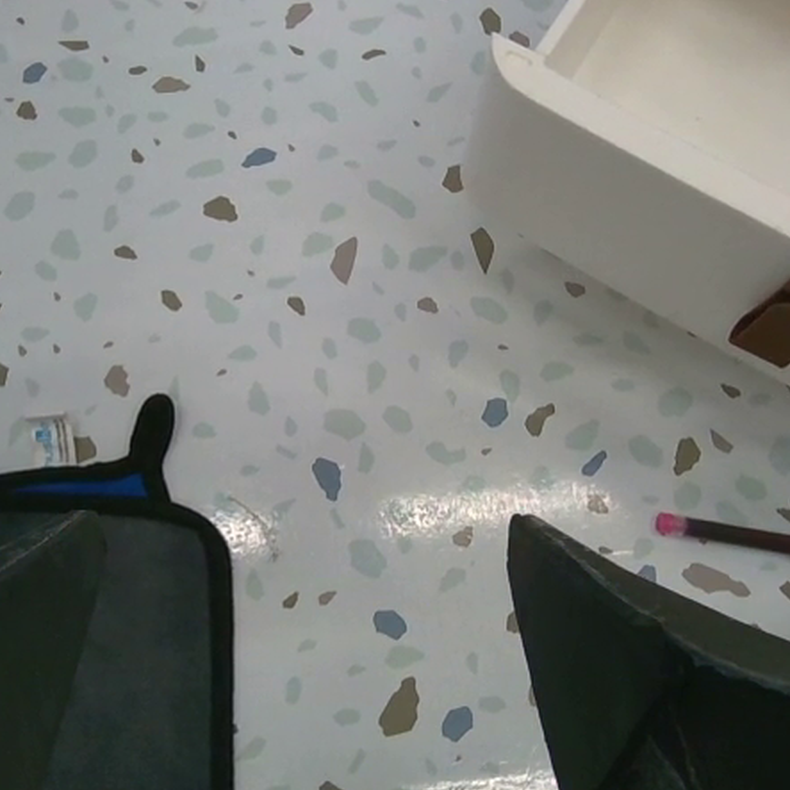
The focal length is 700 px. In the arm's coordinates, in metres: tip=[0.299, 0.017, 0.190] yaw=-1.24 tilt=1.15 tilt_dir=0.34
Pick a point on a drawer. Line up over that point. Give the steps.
Drawer: pixel (660, 184)
Spot straight below the gripper: (326, 583)
Error right in the image ≈ 0.112 m
Error up in the image ≈ 0.117 m
Image right, in the arm's axes = (cos(yaw), sin(yaw)) = (cos(-1.24), sin(-1.24)) = (0.325, -0.946)
Image up, in the arm's axes = (-sin(yaw), cos(yaw)) = (0.946, 0.325)
Move = error right * image right + error up * image up = 0.112 * (0.325, -0.946) + 0.117 * (0.946, 0.325) = (0.147, -0.068) m
Target = tip + move = (0.299, 0.017) + (0.147, -0.068) = (0.446, -0.051) m
Distance to move = sqrt(0.147^2 + (-0.068)^2) = 0.162 m
Lined up before the move (within 0.02 m)? 0.162 >= 0.02, so no
